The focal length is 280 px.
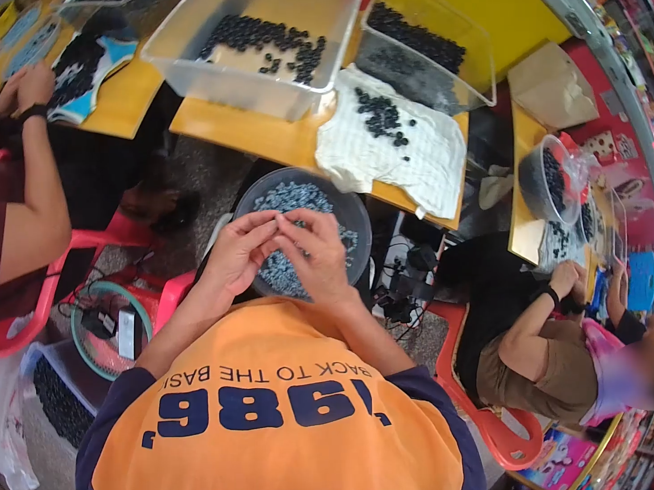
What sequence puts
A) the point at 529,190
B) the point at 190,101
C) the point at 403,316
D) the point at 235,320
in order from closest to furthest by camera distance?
the point at 235,320 < the point at 190,101 < the point at 529,190 < the point at 403,316

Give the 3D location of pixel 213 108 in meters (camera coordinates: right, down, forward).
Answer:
(-0.202, -0.243, 0.418)

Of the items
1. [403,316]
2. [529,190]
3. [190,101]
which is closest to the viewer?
[190,101]

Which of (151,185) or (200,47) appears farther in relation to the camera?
(151,185)

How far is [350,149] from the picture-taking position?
480 millimetres

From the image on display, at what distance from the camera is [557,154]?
585mm

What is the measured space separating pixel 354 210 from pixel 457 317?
557 mm

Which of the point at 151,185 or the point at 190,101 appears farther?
the point at 151,185

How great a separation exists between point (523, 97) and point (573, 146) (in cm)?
24.6

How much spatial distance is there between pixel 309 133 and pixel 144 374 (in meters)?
0.461

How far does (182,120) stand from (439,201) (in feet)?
1.691

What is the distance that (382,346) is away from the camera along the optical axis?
38.1 cm

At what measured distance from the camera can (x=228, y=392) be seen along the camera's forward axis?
0.213 m

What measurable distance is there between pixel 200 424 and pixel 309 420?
0.308 feet

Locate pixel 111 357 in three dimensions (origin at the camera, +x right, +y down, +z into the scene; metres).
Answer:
(-0.558, 0.299, 0.509)

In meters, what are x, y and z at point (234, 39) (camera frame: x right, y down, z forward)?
(-0.190, -0.424, 0.427)

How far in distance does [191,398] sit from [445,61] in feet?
2.701

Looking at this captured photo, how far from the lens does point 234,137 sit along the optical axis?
0.427m

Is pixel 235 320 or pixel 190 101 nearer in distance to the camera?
pixel 235 320

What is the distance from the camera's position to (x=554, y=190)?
0.569 m

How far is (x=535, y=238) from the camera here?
1.867ft

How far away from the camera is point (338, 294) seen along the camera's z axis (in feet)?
1.168

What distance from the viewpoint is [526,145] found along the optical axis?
59.1cm
